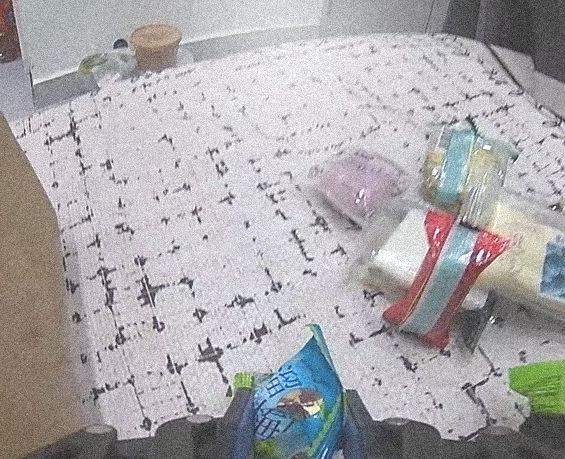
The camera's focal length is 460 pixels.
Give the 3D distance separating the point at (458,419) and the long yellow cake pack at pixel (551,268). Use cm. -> Roughly 8.5 cm
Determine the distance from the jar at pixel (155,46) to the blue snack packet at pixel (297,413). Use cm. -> Roughly 113.1 cm
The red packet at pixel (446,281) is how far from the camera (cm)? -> Roughly 17.5 cm
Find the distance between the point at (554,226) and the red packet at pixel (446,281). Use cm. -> Roughly 7.4 cm
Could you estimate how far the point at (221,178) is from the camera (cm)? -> Roughly 27.3 cm
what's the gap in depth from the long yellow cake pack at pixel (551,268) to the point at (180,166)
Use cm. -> Roughly 8.7 cm
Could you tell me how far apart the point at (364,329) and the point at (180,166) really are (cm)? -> Roughly 15.0 cm
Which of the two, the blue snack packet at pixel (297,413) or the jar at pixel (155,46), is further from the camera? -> The jar
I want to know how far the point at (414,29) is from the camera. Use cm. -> Roughly 108.4 cm
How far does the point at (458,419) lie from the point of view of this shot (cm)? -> Roughly 18.2 cm
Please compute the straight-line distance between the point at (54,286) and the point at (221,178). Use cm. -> Roughly 12.3 cm
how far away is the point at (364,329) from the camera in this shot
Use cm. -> Roughly 21.1 cm
